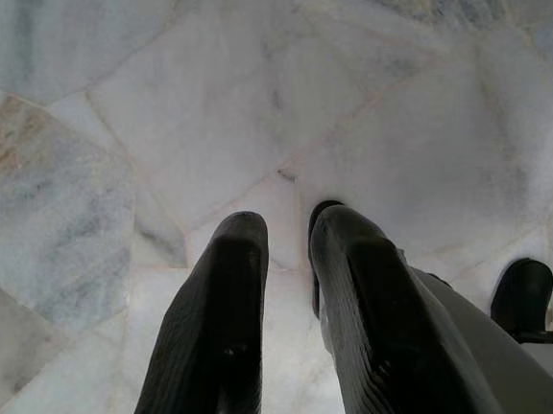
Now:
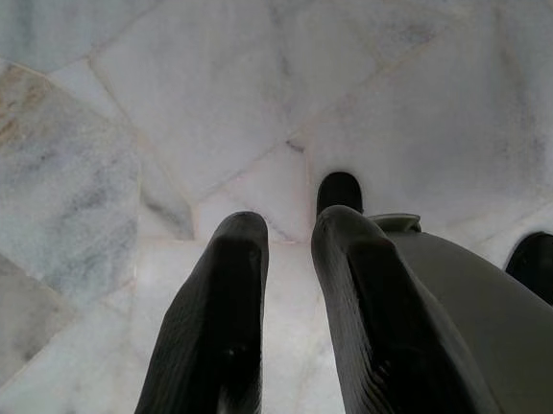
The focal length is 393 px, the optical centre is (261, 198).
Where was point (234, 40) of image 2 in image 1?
[227, 74]
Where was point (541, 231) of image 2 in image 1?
[528, 257]
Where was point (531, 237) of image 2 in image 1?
[517, 263]
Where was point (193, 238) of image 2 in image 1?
[186, 266]
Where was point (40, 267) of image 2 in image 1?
[33, 296]
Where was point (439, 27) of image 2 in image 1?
[422, 62]
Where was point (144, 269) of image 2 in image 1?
[137, 297]
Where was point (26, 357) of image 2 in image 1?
[15, 389]
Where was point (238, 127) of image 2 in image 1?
[231, 157]
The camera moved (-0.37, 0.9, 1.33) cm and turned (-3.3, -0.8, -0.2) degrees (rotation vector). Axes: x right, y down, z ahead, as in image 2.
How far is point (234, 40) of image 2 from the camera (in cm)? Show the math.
Same point in image 1: (227, 74)
Lens distortion: small
Corrected for the turn = (227, 74) rotated by (3.3, 0.8, 0.2) degrees = (232, 49)
Disparity in y = 49 - 40 = 9 px, too small to triangulate
Estimated depth ~ 63.4 cm
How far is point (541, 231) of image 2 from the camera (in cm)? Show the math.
Same point in image 1: (528, 257)
Lens distortion: small
Corrected for the turn = (528, 257) rotated by (3.3, 0.8, 0.2) degrees = (534, 235)
Disparity in x = 534 - 541 = -7 px, too small to triangulate
Estimated depth ~ 59.9 cm
